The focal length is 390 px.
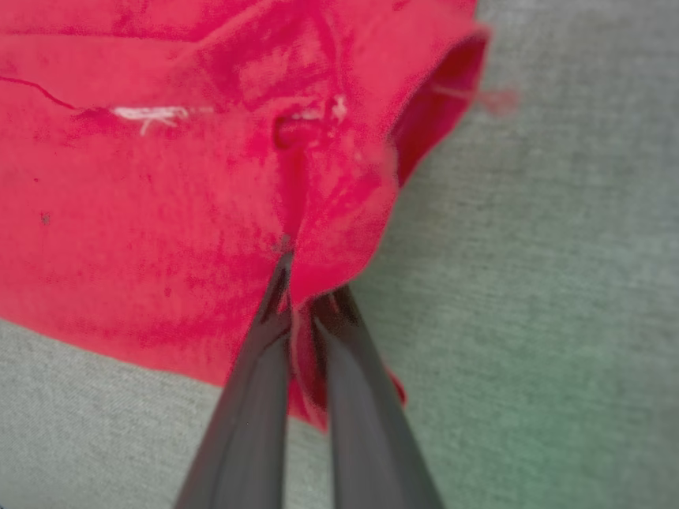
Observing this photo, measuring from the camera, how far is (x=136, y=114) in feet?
0.309

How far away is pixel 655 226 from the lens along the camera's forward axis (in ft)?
0.258

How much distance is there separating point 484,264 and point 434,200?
1.8 cm

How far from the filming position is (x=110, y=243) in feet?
0.348

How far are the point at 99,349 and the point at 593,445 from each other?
0.450ft

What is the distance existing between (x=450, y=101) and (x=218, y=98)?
0.053 meters

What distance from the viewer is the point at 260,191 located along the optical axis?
90mm

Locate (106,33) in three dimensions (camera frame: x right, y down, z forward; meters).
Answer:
(-0.062, -0.059, 0.093)

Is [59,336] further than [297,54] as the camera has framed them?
Yes

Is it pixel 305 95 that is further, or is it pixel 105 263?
pixel 105 263

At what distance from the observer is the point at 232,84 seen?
0.284 ft

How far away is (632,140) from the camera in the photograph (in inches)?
3.00

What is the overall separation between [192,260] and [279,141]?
0.041 m

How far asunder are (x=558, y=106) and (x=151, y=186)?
0.318 ft

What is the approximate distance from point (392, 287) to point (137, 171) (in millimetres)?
74

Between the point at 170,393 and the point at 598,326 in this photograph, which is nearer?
the point at 598,326

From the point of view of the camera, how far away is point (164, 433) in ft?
0.393

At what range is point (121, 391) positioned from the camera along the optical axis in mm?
120

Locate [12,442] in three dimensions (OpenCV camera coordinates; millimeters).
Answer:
(-134, 78, 144)

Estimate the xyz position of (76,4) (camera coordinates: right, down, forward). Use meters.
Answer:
(-0.071, -0.068, 0.094)

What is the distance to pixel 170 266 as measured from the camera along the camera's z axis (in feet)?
0.337
